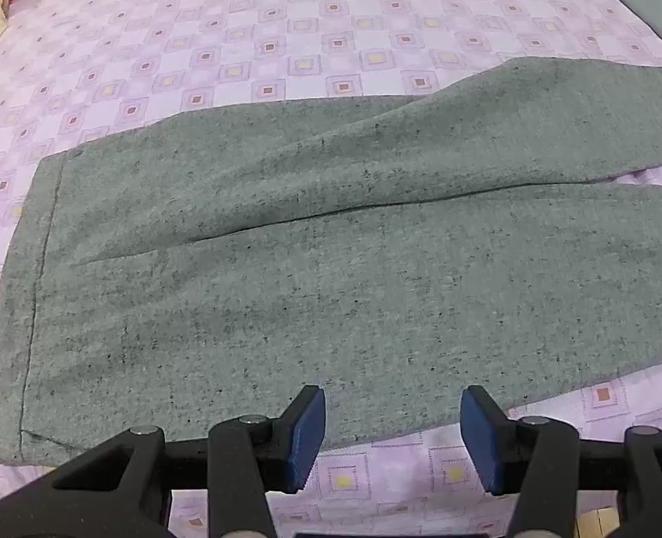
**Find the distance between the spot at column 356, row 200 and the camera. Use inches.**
16.4 in

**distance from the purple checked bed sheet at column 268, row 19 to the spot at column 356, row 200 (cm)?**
35.6 cm

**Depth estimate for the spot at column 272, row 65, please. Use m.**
0.561 m

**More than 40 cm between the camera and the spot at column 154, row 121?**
yes

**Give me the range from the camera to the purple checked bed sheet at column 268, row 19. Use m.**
0.615 m

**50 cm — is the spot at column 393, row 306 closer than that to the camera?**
yes

